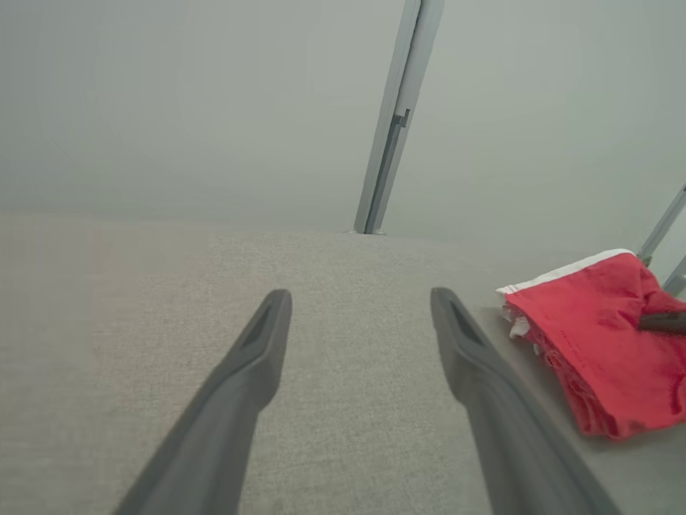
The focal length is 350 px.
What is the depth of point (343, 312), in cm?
28.8
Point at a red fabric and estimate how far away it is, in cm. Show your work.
Location: (644, 380)
Edge pixels: (594, 264), (680, 421)
Span in the image = sqrt((680 - 594)^2 + (421 - 264)^2) = 179 px
Real span: about 13.4 cm
Depth = focal length * real span / span in the image = 350 * 13.4 / 179 = 26.2 cm
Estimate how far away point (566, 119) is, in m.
0.79
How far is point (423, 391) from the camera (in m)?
0.24
